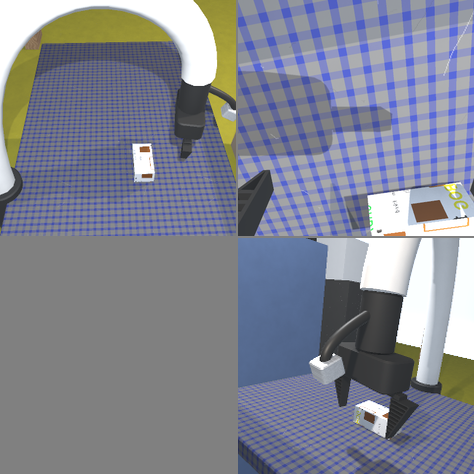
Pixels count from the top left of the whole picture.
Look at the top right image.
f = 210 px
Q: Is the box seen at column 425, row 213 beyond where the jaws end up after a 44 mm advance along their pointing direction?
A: no
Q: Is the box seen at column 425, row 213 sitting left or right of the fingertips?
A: That's right.
